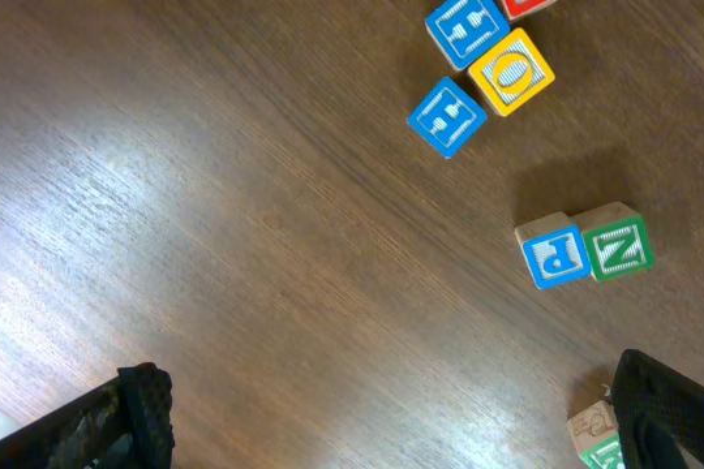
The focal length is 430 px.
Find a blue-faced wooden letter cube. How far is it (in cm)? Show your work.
Pixel: (449, 116)
Endpoints: (427, 139), (467, 95)
Apparent size = √((467 − 427)² + (139 − 95)²) = 59 px
Physical size ≈ 2.9 cm
Depth = focal length × physical size / apparent size = 430 × 2.9 / 59 = 21.1 cm
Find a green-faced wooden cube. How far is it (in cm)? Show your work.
Pixel: (610, 226)
Endpoints: (603, 206), (626, 274)
Apparent size = √((626 − 603)² + (274 − 206)²) = 72 px
Physical size ≈ 4.0 cm
Depth = focal length × physical size / apparent size = 430 × 4.0 / 72 = 23.9 cm
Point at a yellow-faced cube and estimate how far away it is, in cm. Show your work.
Pixel: (510, 72)
Endpoints: (492, 48), (530, 98)
Apparent size = √((530 − 492)² + (98 − 48)²) = 63 px
Physical size ≈ 3.0 cm
Depth = focal length × physical size / apparent size = 430 × 3.0 / 63 = 20.5 cm
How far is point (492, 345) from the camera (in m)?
0.28
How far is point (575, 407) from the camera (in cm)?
28.6
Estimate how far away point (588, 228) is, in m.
0.22
